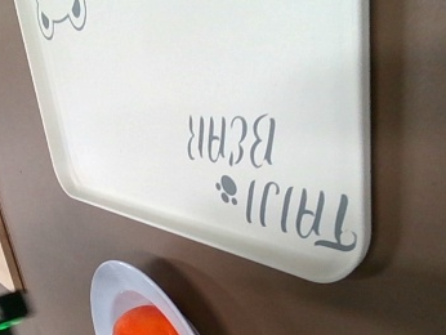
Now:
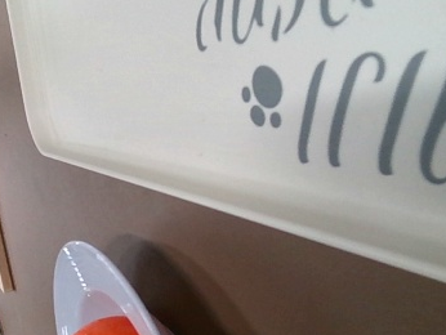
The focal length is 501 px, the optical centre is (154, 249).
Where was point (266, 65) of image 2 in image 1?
[227, 175]
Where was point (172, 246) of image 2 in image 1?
[177, 260]
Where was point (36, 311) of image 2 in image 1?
[52, 308]
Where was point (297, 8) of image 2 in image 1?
[240, 155]
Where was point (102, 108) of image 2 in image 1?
[122, 174]
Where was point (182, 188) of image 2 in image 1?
[185, 231]
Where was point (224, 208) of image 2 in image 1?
[212, 244]
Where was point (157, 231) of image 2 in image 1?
[166, 250]
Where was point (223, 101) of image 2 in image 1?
[205, 187]
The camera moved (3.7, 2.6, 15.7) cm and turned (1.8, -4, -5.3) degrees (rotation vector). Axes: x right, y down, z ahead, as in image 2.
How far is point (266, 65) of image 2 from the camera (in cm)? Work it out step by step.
Same point in image 1: (227, 175)
Lens distortion: small
Corrected for the turn = (227, 175) rotated by (-1.8, 4, 5.3) degrees = (269, 199)
Disparity in y = 199 - 65 = 134 px
Pixels from centre = 199 - 249 = -50 px
Depth = (focal length · move down - pixels from centre · move ahead) / disparity = (501 · 2.6 - (-50) · 15.7) / 134 = (1302.6 - (-785)) / 134 = 2087.6 / 134 = 15.6 cm
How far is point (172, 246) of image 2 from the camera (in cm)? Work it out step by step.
Same point in image 1: (177, 260)
Lens distortion: small
Corrected for the turn = (177, 260) rotated by (-1.8, 4, 5.3) degrees = (210, 280)
Disparity in x = 210 - 172 = 38 px
Pixels from centre = 210 - 154 = 56 px
Depth = (focal length · move right - pixels from centre · move ahead) / disparity = (501 · 3.7 - 56 · 15.7) / 38 = (1853.7 - 879.2) / 38 = 974.5 / 38 = 25.6 cm
